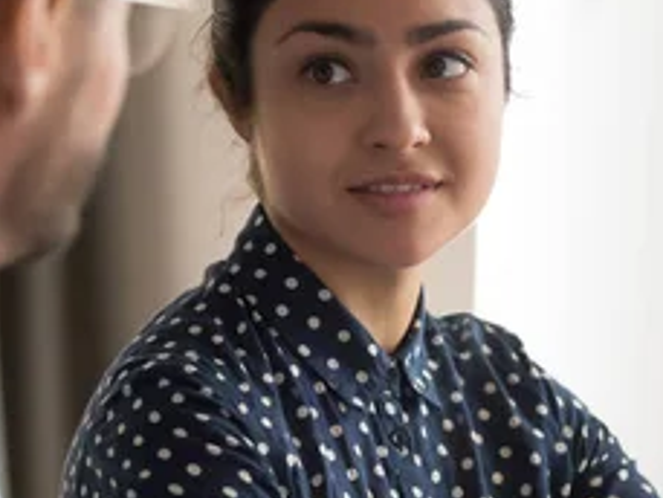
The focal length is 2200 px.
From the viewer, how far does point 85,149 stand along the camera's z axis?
3.64 feet

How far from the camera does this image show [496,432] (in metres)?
1.74

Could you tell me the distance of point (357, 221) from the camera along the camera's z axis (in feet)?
5.44

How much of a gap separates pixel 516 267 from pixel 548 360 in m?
0.17

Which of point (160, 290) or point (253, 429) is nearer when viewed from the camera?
point (253, 429)

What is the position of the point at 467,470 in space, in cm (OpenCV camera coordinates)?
(11, 17, 170)

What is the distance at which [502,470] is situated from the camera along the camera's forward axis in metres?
1.73

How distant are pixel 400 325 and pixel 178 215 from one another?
135 cm

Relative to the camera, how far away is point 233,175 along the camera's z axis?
119 inches

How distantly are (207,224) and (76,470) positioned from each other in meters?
1.42

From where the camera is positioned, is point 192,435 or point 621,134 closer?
point 192,435

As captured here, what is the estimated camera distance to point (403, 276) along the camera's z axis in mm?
1739

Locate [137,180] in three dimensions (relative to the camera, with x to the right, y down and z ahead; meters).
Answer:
(-0.27, -0.09, 3.06)

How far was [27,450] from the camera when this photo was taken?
3.04 metres

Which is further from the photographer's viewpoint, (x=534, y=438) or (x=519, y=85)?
(x=519, y=85)

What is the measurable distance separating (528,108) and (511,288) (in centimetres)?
24

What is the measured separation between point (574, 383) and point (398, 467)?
1.49m

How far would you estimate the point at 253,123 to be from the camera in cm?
175

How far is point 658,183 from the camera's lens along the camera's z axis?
3.38 meters

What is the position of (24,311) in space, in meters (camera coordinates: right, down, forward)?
(-0.41, 0.08, 2.99)

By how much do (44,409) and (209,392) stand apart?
1.49m
